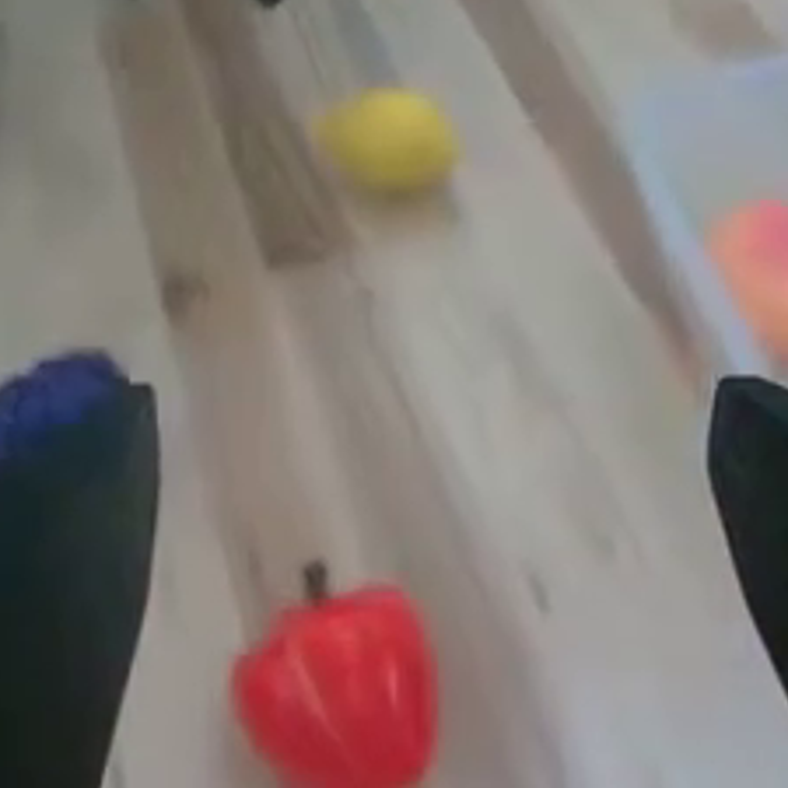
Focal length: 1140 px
Give me the width of the red tomato-like fruit at (337, 677), please. Give it in inches. 2.1in.
Hey, which is nearer the camera, the red tomato-like fruit at (337, 677) or the peach-coloured round fruit at (772, 253)? The red tomato-like fruit.
